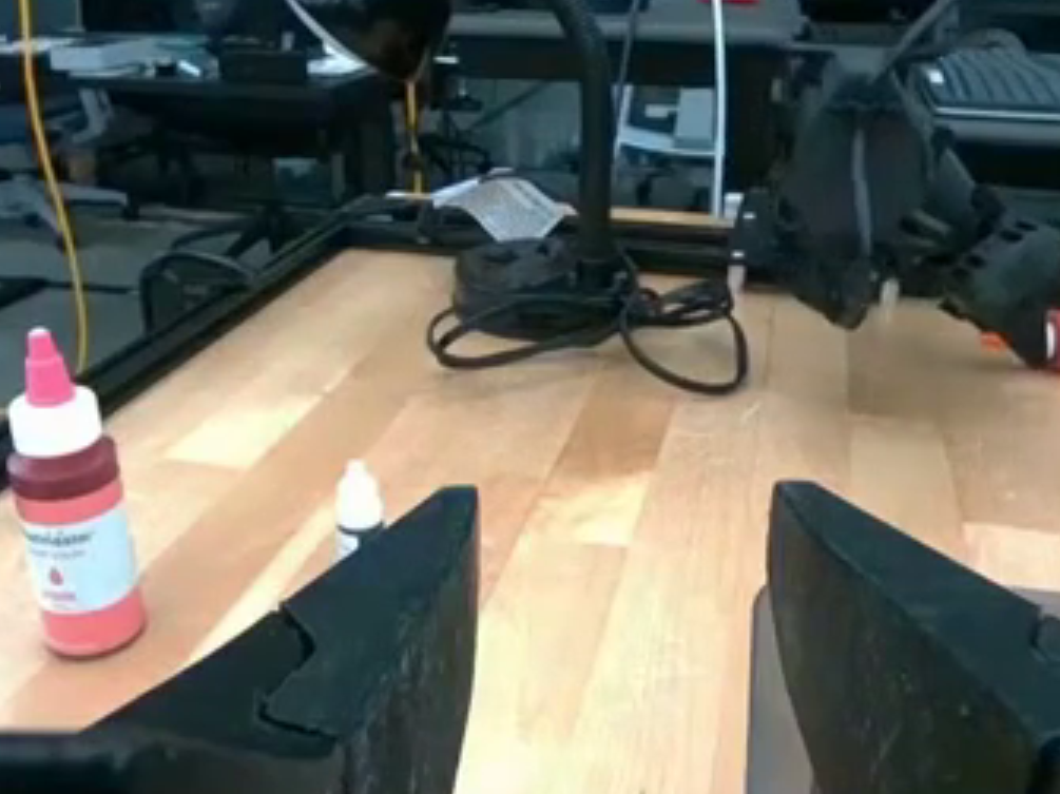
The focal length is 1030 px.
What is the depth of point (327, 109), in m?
2.053
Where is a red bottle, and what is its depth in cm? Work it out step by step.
Position in the image: (64, 482)
Endpoints: (35, 330), (100, 652)
Apparent size = √((100 − 35)² + (652 − 330)²) = 328 px
True size ≈ 11.8 cm
Depth = focal length × true size / apparent size = 1030 × 11.8 / 328 = 37.1 cm
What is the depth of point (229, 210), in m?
3.962
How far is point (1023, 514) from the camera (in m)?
0.464
